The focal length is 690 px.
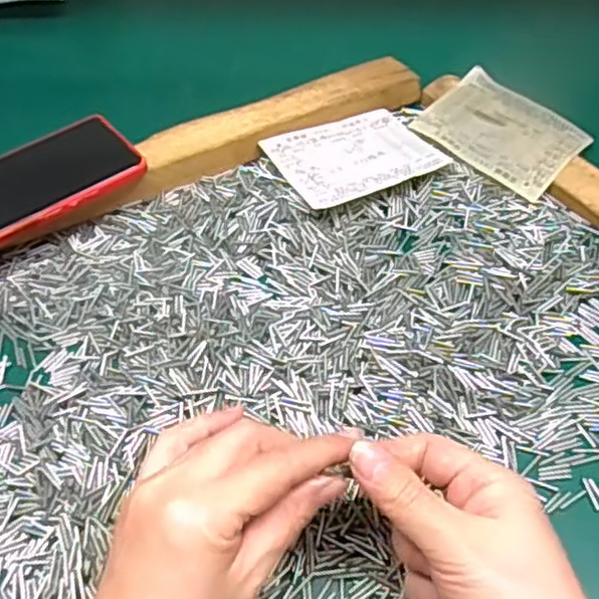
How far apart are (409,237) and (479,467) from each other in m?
0.21

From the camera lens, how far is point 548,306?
1.407ft

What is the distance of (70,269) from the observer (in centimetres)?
44.6

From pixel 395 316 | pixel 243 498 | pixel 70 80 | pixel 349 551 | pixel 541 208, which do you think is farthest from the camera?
pixel 70 80

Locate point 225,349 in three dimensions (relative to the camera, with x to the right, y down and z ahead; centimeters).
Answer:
(-4.3, 2.9, 40.8)

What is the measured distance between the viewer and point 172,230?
1.542ft

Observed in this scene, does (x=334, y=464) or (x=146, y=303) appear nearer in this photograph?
(x=334, y=464)

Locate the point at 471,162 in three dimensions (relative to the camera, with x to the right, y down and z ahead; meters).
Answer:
(0.124, -0.099, 0.499)

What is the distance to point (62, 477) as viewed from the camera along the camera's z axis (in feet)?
1.19

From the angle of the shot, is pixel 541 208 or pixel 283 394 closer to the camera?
pixel 283 394

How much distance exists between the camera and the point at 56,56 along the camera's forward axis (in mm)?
612

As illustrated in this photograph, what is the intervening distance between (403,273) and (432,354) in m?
0.06

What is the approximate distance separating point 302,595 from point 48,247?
0.28 metres

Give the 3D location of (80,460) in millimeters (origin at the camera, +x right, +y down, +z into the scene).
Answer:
(-116, 85, 368)

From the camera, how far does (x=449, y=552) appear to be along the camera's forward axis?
26.5 centimetres

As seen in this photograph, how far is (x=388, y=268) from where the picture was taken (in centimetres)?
44.4

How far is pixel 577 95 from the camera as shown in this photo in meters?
0.57

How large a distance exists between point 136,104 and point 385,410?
34.4 cm

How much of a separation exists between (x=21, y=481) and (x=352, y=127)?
329 mm

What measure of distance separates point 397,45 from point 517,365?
0.34 meters

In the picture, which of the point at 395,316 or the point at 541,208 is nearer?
the point at 395,316

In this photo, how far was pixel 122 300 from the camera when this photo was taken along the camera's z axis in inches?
16.80

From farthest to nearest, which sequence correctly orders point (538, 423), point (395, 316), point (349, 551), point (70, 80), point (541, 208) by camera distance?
1. point (70, 80)
2. point (541, 208)
3. point (395, 316)
4. point (538, 423)
5. point (349, 551)
